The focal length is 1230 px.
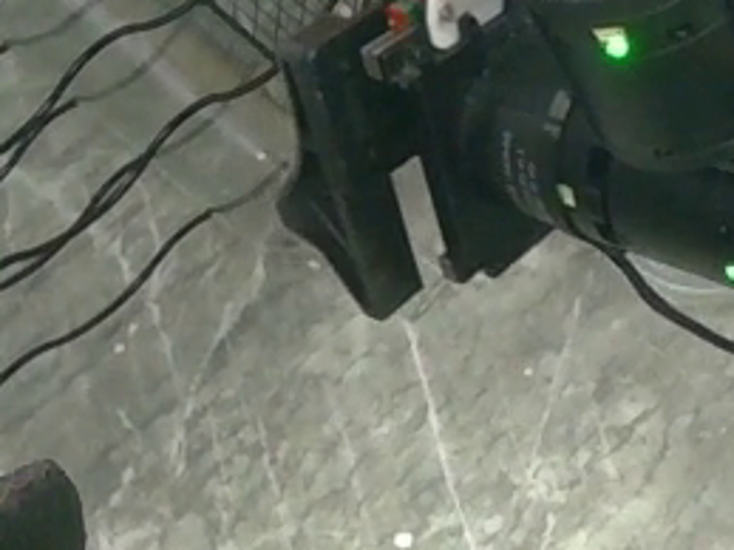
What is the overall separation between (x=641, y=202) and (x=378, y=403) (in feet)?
0.799

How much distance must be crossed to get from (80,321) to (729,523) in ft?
0.982

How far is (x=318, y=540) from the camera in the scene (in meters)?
0.510

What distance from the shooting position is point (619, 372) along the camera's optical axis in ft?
1.839

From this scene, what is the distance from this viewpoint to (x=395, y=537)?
514mm

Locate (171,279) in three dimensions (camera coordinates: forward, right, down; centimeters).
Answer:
(54.9, -8.4, 0.3)

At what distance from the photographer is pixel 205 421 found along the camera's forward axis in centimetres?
52.4

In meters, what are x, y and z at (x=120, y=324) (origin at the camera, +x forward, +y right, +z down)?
(0.537, -0.104, 0.022)

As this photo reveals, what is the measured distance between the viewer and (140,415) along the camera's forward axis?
0.521 meters

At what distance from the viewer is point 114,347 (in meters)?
0.533

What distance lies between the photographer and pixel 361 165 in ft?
1.216

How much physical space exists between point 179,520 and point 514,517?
0.464 ft

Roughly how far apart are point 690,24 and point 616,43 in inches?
0.62

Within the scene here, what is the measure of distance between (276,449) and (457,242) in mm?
174

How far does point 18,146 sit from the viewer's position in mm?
564

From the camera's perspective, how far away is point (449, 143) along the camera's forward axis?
1.193 ft

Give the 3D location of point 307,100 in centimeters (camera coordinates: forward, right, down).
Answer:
(36.0, -1.6, -5.0)
